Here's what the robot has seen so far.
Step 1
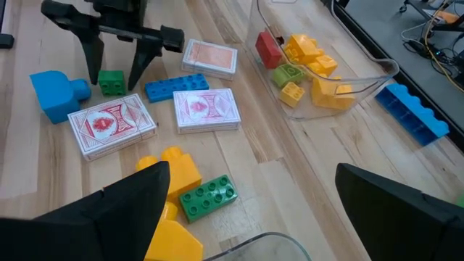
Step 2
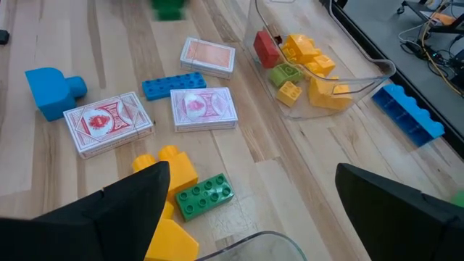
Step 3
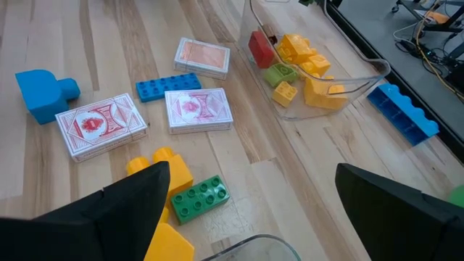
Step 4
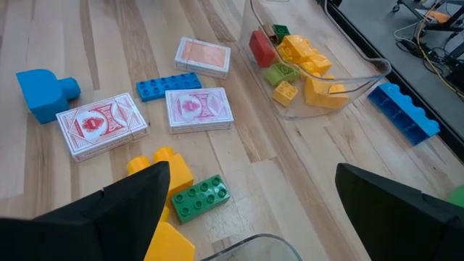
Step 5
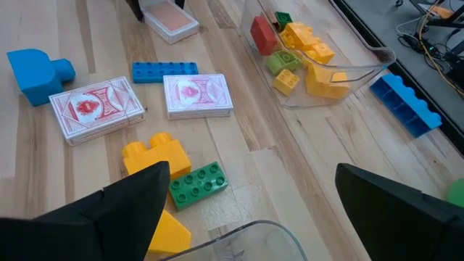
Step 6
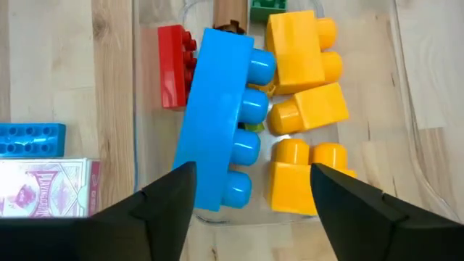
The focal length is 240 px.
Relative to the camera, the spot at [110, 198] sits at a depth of 0.223 m.
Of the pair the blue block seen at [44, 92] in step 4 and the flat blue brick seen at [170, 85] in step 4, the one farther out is the flat blue brick.
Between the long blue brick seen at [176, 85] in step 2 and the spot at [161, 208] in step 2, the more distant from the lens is the long blue brick seen at [176, 85] in step 2.
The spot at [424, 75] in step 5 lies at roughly 2.275 m from the camera.
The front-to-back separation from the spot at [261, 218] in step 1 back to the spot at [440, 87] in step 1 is 1.915 m.
